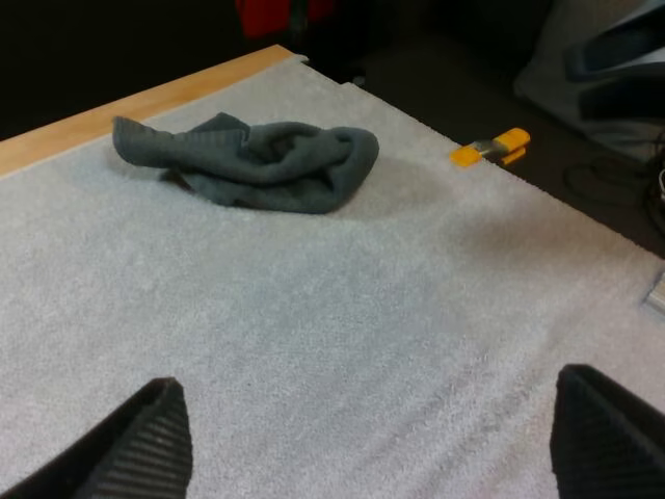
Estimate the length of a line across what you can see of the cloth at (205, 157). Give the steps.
Physical span: about 24.3 cm
Edges: (115, 147), (366, 175)
Span in the image = sqrt((366 - 115)^2 + (175 - 147)^2) = 253 px
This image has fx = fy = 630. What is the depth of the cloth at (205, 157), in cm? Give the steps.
Depth = focal length * physical span / span in the image = 630 * 24.3 / 253 = 60.5 cm
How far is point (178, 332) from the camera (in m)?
0.50
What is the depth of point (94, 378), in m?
0.46
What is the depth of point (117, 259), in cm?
55.0
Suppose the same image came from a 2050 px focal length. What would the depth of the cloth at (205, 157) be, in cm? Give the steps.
Depth = focal length * physical span / span in the image = 2050 * 24.3 / 253 = 196.9 cm
